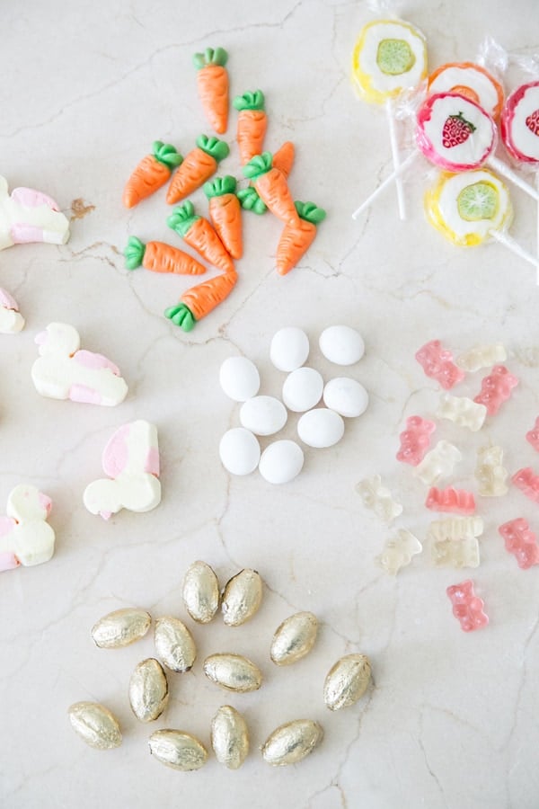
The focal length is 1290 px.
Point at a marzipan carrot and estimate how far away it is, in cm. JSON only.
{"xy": [213, 86], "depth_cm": 60.2}
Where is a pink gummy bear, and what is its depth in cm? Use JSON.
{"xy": [467, 606], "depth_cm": 56.5}
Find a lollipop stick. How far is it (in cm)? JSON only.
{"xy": [395, 156], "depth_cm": 59.9}
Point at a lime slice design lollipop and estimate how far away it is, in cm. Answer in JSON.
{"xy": [388, 72], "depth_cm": 59.7}
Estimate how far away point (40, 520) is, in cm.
56.9
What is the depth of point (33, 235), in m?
0.59
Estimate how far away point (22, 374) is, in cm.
59.1
